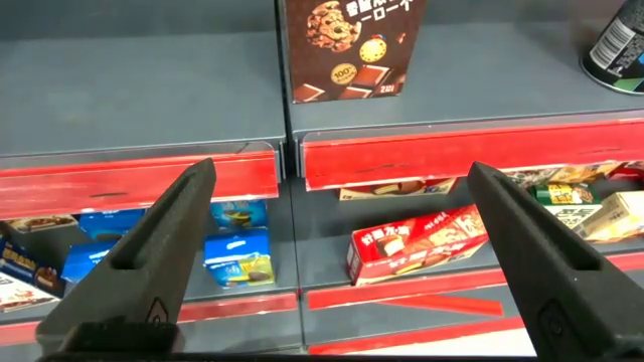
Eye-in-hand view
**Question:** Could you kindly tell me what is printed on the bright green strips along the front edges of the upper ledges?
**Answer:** The strips along those front edges are red, not green, and no printing is visible on them.

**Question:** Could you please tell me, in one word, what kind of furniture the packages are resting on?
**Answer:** Shelves

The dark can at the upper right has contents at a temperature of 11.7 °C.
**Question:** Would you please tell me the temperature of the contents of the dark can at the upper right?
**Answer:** 11.7 °C

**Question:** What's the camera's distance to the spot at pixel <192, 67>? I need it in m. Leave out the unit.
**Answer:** 0.308

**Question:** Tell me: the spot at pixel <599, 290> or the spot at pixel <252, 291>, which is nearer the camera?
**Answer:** spot at pixel <599, 290>

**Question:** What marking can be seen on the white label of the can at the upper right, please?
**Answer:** A barcode of black lines

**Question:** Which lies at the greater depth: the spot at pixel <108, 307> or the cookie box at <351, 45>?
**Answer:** cookie box at <351, 45>

